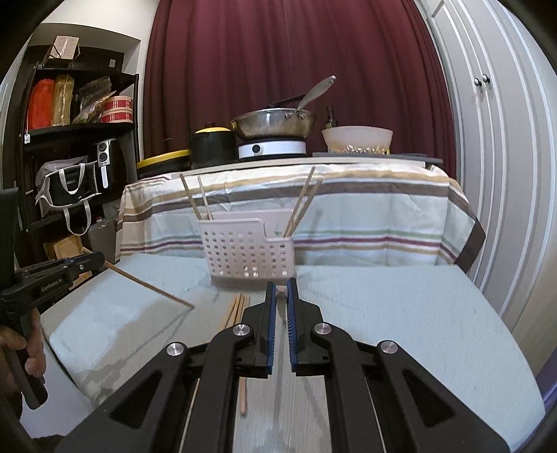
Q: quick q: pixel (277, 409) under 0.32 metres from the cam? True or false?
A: true
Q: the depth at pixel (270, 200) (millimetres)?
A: approximately 577 millimetres
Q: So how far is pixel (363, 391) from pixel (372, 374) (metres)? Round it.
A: approximately 0.02 metres
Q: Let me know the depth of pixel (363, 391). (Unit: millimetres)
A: approximately 47 millimetres
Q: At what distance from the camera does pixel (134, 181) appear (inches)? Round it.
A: approximately 41 inches
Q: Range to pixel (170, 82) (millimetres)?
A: approximately 977 millimetres
